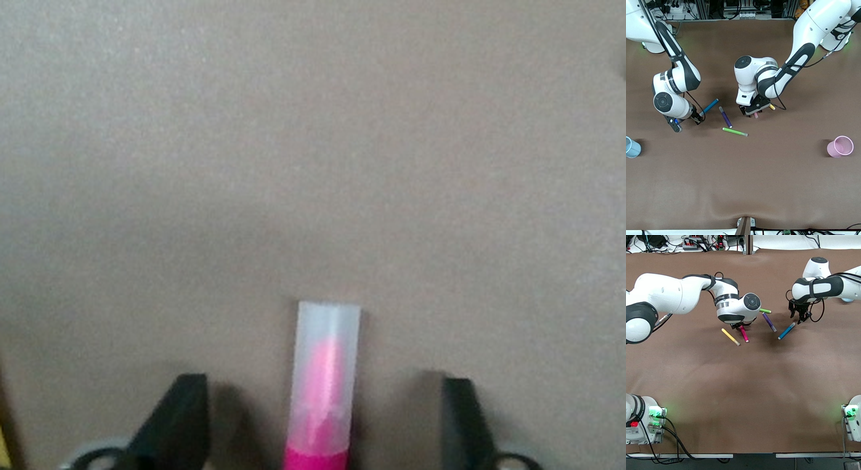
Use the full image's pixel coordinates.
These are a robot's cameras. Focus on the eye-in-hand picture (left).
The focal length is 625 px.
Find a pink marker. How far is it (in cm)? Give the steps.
Pixel: (325, 451)
Edges: (285, 438), (348, 444)
Size in the image = √((348 − 285)² + (444 − 438)²) = 63 px
Actual size ≈ 1.5 cm
Distance from the camera = focal length × actual size / size in the image = 625 × 1.5 / 63 = 14.9 cm
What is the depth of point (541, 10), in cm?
16.7
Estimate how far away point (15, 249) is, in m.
0.168
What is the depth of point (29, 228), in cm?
16.8
